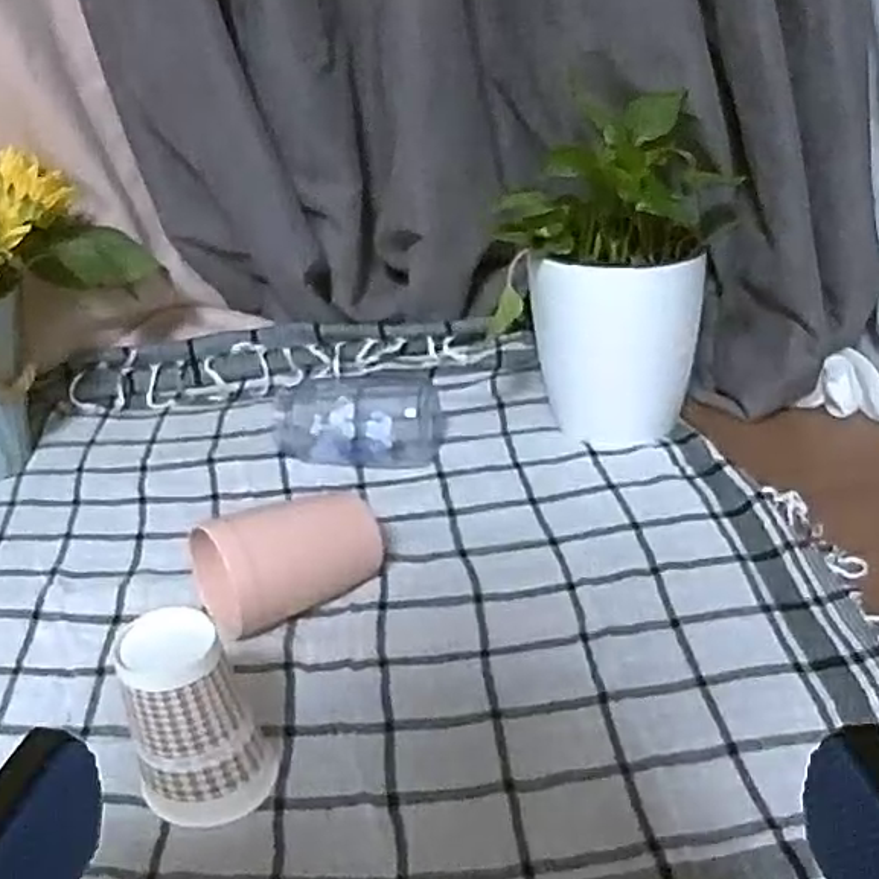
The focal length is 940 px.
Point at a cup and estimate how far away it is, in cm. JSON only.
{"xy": [281, 559], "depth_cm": 54.3}
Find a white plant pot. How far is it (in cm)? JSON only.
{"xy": [619, 332], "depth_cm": 68.4}
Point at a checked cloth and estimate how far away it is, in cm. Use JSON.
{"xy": [526, 849], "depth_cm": 41.2}
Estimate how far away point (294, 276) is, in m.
0.849
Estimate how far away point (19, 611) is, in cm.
58.9
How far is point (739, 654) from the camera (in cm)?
51.7
